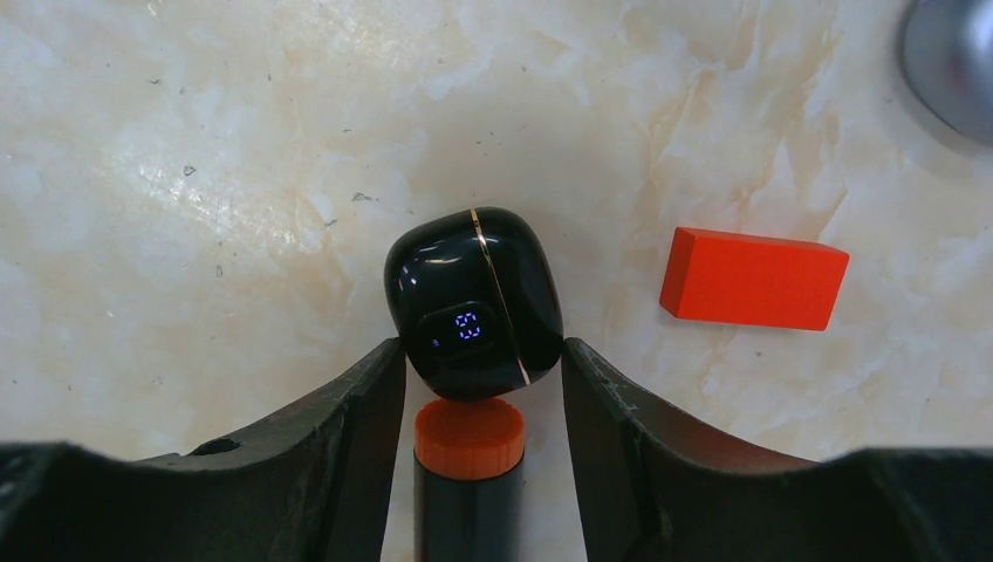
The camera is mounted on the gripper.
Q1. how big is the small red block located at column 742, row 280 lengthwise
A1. 5.2 cm.

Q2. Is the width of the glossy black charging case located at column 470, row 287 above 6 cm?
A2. No.

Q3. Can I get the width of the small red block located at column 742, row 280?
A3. 2.6 cm.

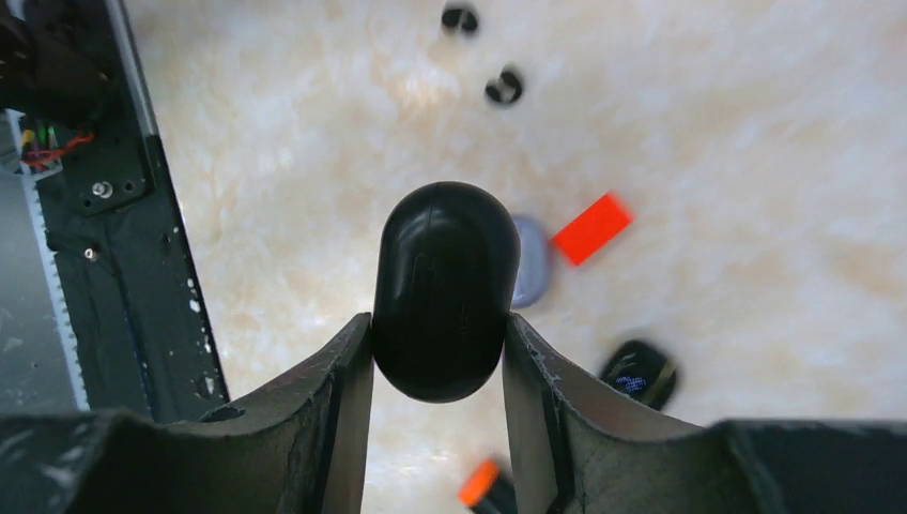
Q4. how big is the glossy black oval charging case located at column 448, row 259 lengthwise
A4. 6.4 cm.

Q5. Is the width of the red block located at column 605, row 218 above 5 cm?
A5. No.

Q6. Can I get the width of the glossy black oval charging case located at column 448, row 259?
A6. 3.8 cm.

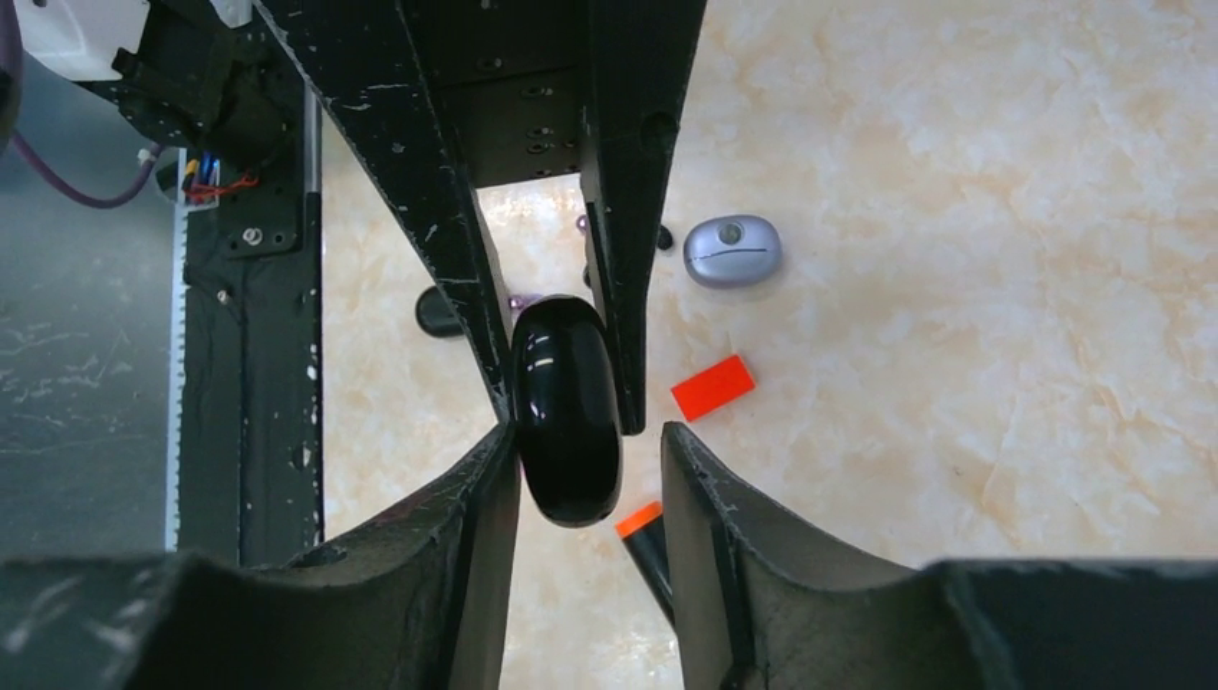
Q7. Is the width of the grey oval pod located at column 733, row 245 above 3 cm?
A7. Yes.

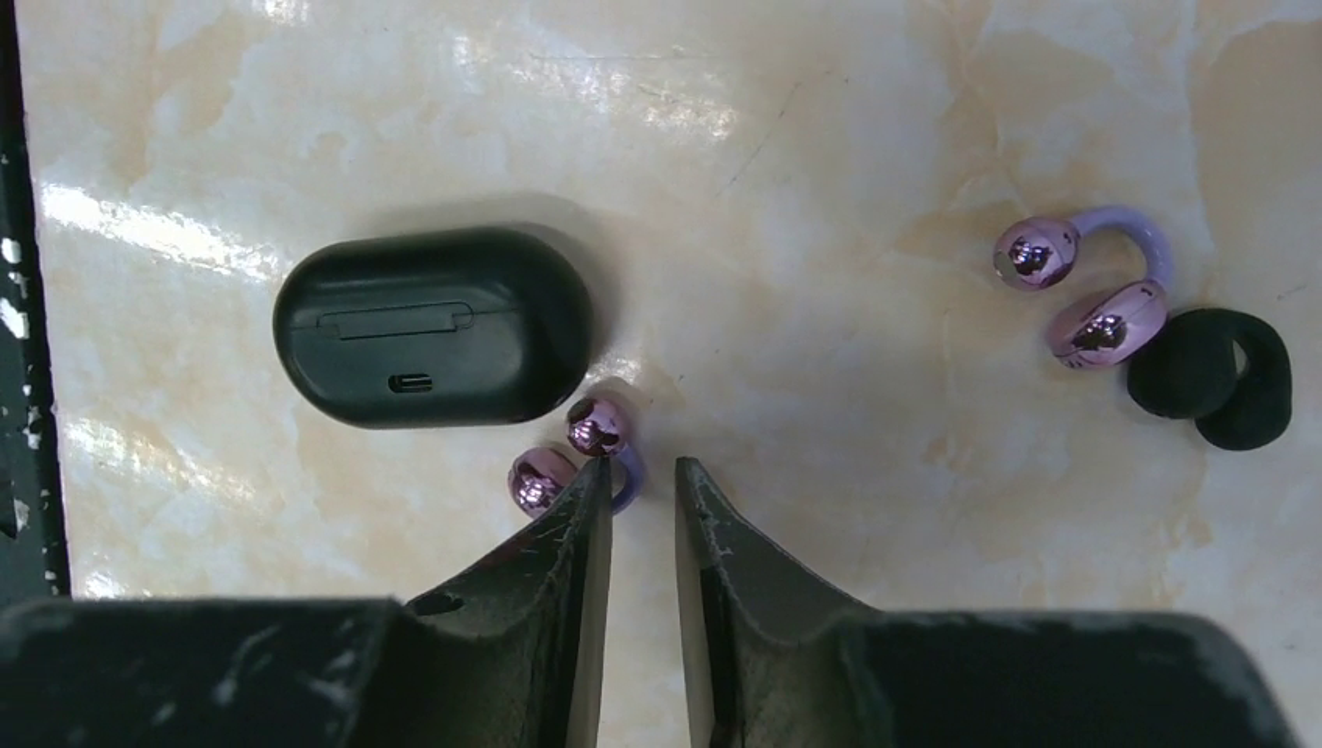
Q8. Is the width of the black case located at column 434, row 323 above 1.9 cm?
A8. Yes.

